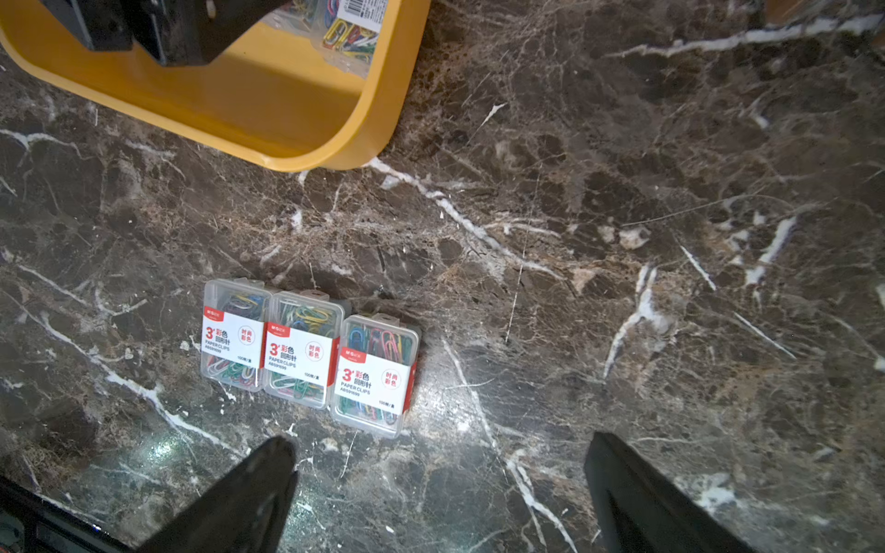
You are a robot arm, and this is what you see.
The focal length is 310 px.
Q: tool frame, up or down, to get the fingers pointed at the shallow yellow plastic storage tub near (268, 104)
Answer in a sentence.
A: In the gripper's own frame, the vertical direction toward the shallow yellow plastic storage tub near (268, 104) is up.
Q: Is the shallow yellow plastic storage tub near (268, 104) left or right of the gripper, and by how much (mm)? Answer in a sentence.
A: The lateral shift required before the jaws line up with the shallow yellow plastic storage tub near (268, 104) is 121 mm left.
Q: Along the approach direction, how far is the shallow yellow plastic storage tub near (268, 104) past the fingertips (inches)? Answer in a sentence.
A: The forward offset of the shallow yellow plastic storage tub near (268, 104) from the gripper's fingertips along the gripper's pointing direction is 7.0 in.
